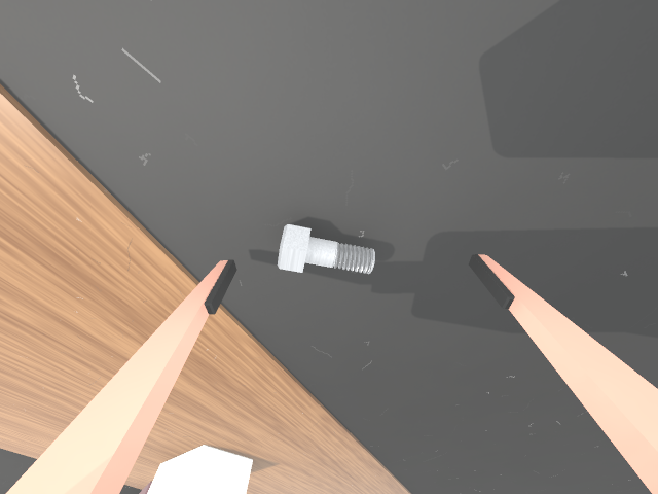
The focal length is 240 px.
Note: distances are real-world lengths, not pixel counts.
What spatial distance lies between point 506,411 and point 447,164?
203 millimetres

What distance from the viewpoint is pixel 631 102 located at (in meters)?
0.068

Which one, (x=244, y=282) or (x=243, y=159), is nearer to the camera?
(x=243, y=159)

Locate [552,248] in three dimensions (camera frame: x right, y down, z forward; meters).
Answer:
(0.089, 0.001, 0.097)

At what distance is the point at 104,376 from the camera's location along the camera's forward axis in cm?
15.3

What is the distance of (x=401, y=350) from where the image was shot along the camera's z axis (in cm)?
13.8

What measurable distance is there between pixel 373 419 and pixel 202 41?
23.8 centimetres

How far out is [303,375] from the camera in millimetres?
154

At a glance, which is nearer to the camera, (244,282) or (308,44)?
(308,44)

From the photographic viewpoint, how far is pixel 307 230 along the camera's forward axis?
0.273 ft

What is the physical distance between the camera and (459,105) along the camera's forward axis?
0.069 meters

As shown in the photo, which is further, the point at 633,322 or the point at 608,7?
the point at 633,322

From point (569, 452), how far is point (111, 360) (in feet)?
1.267

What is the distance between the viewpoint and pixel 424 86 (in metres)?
0.067

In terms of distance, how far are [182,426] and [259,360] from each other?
0.125 meters

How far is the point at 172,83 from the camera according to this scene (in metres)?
0.067

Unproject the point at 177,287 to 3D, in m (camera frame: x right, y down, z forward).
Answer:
(-0.067, 0.018, 0.108)
